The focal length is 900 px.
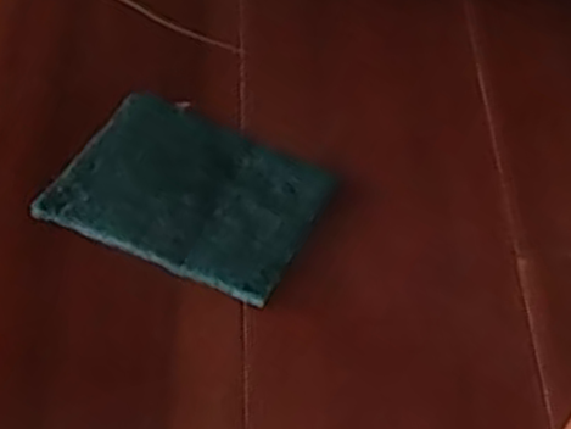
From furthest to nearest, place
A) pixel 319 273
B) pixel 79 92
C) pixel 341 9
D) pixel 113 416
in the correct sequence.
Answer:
pixel 341 9 > pixel 79 92 > pixel 319 273 > pixel 113 416

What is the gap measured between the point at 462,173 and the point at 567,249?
0.063 metres

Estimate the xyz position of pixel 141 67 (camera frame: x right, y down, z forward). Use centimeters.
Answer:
(-7.4, -7.5, 46.7)

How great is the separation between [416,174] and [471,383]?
11.2 centimetres

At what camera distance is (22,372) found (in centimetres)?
36.7

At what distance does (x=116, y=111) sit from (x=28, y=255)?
9.0 centimetres

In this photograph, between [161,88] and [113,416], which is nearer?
[113,416]

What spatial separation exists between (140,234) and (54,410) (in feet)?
0.287

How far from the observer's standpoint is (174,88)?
1.514 feet

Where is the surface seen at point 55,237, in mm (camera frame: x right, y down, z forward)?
(-103, 10, 404)

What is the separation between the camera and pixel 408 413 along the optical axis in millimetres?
370

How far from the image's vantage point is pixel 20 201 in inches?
16.28

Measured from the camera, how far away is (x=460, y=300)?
401mm

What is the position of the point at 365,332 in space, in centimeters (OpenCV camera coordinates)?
(3.5, 5.1, 38.6)

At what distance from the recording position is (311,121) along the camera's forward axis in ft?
1.508

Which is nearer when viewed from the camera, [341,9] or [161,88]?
[161,88]

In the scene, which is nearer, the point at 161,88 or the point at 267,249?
the point at 267,249

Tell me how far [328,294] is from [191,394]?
74mm

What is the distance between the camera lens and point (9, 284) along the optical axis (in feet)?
1.277

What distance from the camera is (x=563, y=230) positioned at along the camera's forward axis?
428 millimetres

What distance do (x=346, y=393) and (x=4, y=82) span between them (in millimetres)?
232

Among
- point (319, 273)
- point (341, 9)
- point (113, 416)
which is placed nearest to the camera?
point (113, 416)

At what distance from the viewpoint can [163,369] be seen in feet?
1.218
